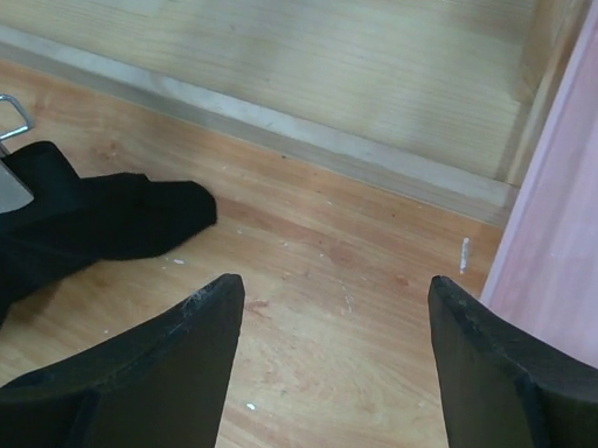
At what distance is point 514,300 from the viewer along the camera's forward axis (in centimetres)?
32.8

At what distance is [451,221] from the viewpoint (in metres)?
0.35

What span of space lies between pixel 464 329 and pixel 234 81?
37.0 cm

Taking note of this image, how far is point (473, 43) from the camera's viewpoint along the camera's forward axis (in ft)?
1.24

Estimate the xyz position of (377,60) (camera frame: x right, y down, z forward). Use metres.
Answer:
(0.064, -0.132, 0.398)

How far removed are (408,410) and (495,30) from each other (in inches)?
11.50

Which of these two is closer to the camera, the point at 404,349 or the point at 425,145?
the point at 404,349

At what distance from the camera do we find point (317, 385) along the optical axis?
0.35 metres

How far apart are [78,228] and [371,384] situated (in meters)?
0.21

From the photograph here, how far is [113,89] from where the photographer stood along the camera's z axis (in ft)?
1.44

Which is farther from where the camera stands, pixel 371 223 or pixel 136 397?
pixel 371 223

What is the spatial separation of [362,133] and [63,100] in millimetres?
281

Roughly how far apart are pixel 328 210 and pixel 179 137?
14.8cm

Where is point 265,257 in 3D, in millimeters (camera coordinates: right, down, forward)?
(-24, 26, 389)

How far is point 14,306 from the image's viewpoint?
440mm

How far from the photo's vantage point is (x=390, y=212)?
14.56 inches

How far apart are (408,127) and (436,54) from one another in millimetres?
66

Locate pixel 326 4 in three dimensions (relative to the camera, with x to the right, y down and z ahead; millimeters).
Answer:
(24, -186, 423)

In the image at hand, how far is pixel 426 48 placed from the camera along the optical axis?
1.276ft

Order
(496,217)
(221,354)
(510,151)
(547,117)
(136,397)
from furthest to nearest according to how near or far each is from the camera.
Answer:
(510,151)
(496,217)
(547,117)
(221,354)
(136,397)

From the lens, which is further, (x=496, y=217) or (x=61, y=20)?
(x=61, y=20)

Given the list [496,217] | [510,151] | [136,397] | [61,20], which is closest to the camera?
[136,397]

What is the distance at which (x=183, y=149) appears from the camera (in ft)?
1.42
